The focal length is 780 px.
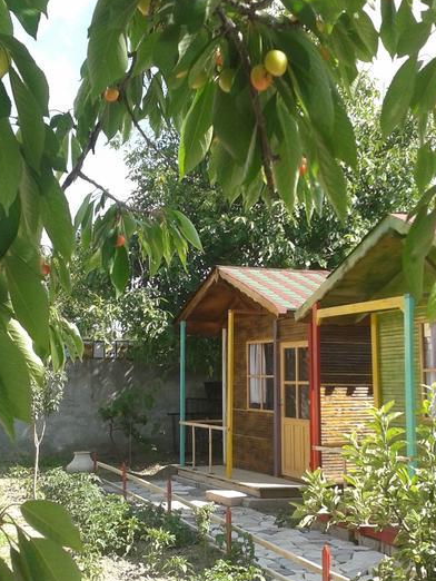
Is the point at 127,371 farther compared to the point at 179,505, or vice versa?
the point at 127,371

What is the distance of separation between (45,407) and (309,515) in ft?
36.1

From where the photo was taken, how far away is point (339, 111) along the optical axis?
1.02 meters

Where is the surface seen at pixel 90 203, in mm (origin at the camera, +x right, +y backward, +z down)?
(-473, -2917, -325)

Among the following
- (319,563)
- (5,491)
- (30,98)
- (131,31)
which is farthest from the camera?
(5,491)

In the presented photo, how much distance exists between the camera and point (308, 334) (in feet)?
37.5

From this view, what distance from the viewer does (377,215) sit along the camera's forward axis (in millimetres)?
18721

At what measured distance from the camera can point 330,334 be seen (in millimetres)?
11309

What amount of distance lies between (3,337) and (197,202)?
17.2 m

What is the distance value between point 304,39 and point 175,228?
2057 mm

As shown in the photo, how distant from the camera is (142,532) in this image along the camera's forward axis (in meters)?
8.71

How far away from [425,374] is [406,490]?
5.79 meters

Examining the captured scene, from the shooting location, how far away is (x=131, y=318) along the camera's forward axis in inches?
656

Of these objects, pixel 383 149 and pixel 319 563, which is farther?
pixel 383 149

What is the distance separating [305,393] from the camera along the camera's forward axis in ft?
40.0

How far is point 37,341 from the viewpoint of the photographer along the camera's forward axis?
1.05m

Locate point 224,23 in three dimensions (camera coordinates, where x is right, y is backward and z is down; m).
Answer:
(0.01, -1.16, -0.40)

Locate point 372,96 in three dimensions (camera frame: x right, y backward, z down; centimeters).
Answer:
(363, -1838, -458)

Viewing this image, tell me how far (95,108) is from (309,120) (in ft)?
4.58

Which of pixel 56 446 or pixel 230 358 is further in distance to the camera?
pixel 56 446

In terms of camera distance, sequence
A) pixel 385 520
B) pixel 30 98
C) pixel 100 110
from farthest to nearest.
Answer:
pixel 385 520 > pixel 100 110 > pixel 30 98

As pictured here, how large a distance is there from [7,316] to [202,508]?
7.28 metres

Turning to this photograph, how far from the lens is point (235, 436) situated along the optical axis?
14407 mm
